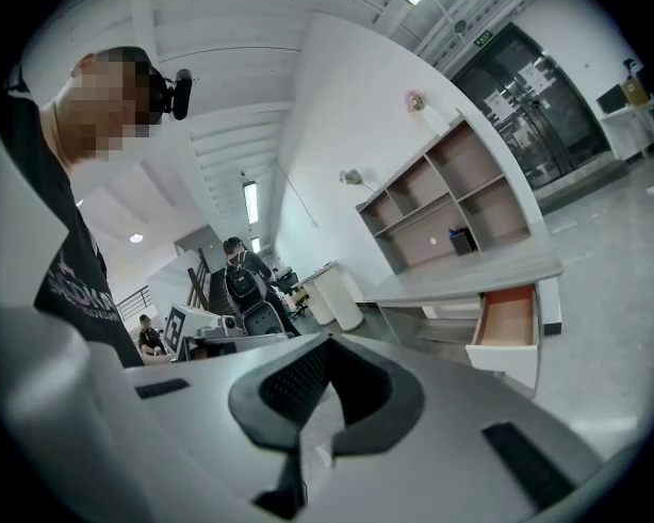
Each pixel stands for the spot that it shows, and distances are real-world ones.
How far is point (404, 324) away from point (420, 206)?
55.0cm

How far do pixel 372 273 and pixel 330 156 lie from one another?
2.718 ft

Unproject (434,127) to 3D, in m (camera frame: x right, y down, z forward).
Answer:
(0.346, -0.435, 0.368)

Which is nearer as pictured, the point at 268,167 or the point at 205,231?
the point at 268,167

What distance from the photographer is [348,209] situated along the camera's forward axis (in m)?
1.006

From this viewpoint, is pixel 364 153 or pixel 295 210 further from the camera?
pixel 295 210

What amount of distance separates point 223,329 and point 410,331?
0.820 m

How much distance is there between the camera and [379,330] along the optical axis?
96.4cm

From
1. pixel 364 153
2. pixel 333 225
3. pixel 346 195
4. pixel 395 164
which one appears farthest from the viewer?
pixel 333 225

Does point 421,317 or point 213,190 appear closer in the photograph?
point 421,317

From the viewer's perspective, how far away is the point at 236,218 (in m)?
2.139

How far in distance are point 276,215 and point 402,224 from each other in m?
2.055

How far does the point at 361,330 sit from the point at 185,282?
298.1 cm

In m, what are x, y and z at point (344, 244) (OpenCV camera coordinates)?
(0.135, -0.131, 1.225)

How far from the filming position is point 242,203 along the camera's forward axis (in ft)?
6.281

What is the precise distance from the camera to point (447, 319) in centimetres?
64.6

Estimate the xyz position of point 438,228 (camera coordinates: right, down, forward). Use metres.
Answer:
(0.451, -0.133, 0.568)

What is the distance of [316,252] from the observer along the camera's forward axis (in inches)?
67.57

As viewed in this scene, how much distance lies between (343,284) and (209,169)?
156.1cm

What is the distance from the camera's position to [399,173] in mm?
522

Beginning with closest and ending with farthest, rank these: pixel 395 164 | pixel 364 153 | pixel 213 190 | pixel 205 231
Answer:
pixel 395 164, pixel 364 153, pixel 213 190, pixel 205 231

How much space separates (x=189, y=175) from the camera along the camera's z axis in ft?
3.136

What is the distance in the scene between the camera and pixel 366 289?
125.4 cm
